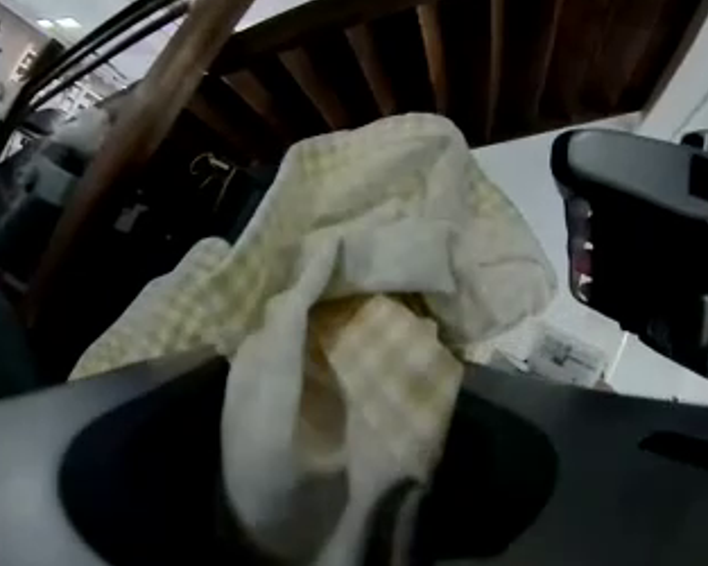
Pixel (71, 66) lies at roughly 1.412 meters from the camera.
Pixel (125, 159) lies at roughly 1.001 meters from the camera.
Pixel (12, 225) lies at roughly 1.078 meters from the camera.
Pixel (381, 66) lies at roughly 1.317 meters from the camera.
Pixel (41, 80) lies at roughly 1.480 meters from the camera.
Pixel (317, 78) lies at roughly 1.314 meters from the camera.
